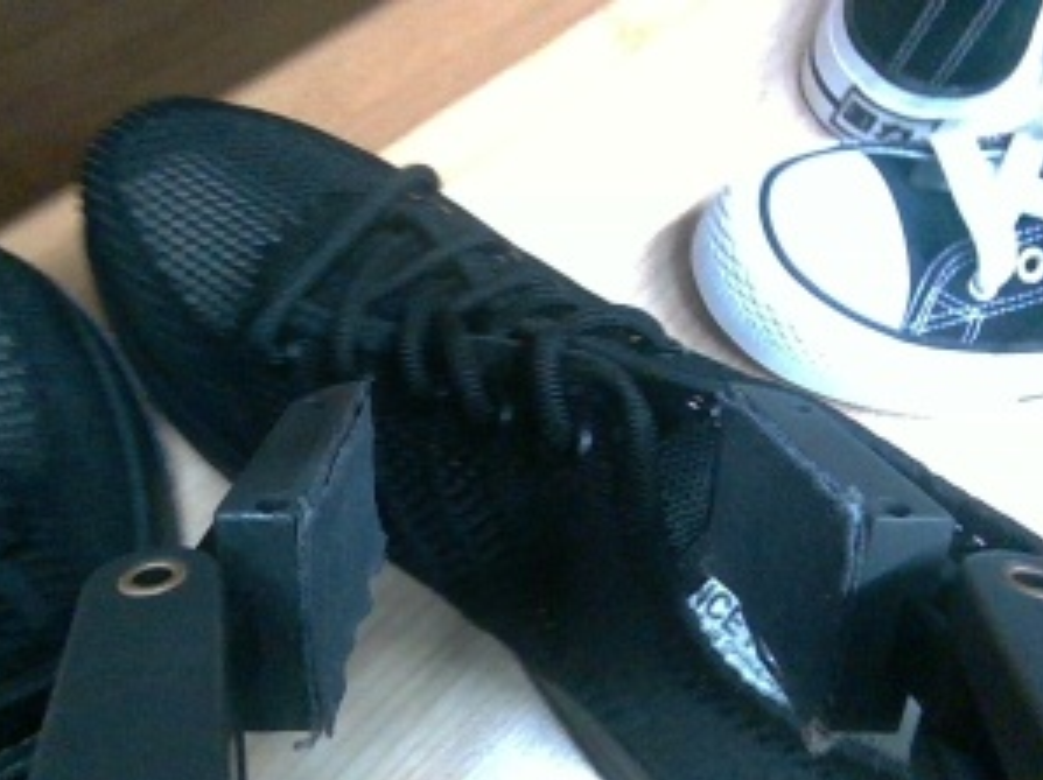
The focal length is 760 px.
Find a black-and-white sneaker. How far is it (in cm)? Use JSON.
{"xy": [936, 278], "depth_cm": 21.9}
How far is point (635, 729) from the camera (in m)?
0.16
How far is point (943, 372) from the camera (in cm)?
22.2
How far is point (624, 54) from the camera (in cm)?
29.4
